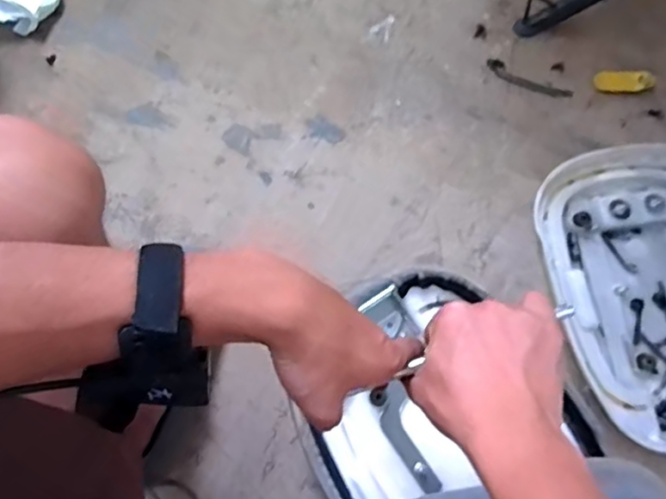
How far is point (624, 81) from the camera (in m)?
0.797
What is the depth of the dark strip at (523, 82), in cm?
81.7
